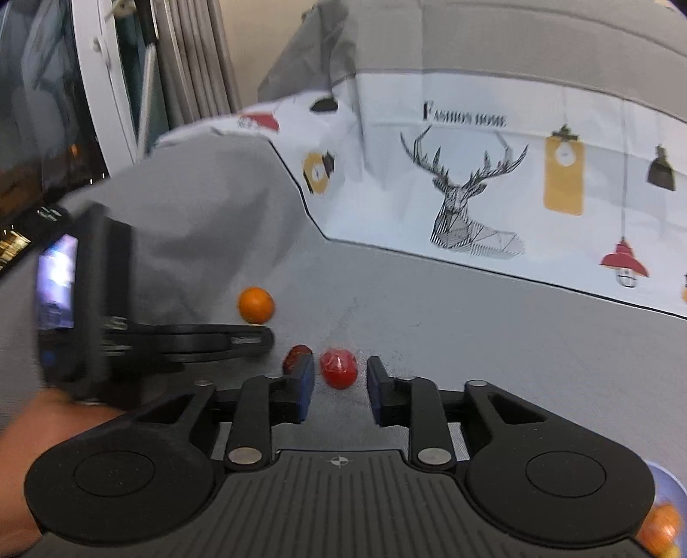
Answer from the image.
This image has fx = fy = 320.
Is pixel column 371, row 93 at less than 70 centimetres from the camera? yes
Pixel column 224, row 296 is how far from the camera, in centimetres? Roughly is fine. ~34 centimetres
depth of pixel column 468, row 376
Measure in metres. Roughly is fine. ~0.25 metres
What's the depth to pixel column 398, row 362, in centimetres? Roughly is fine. ~27 centimetres
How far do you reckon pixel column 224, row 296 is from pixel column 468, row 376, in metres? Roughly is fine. ~0.26 metres
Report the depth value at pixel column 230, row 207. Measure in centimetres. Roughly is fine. ~32 centimetres
